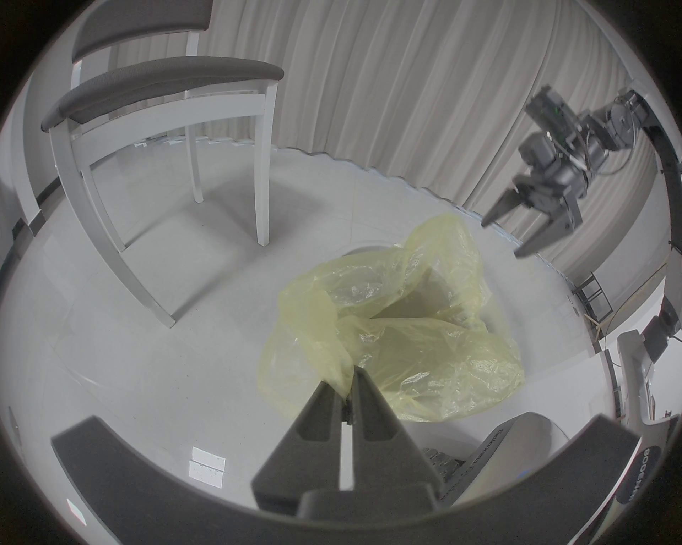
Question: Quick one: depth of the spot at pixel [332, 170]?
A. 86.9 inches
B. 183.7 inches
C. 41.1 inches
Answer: C.

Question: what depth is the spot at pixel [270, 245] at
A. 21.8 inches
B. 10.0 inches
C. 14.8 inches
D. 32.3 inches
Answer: A.

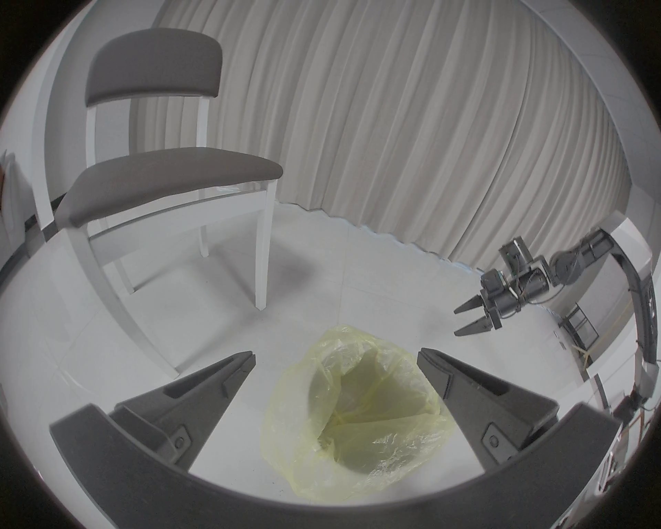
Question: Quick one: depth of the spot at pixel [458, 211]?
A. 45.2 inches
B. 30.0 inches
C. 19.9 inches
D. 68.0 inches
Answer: A.

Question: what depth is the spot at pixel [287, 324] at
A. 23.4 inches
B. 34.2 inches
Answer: A.

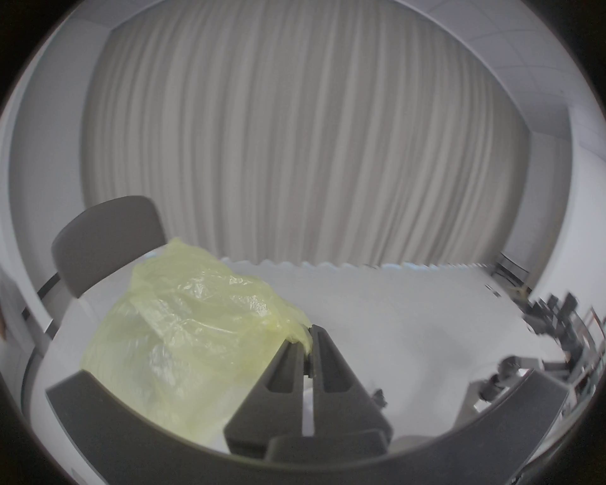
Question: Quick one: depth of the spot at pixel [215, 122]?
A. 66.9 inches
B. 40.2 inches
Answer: B.

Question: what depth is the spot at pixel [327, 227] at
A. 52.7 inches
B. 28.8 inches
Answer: A.

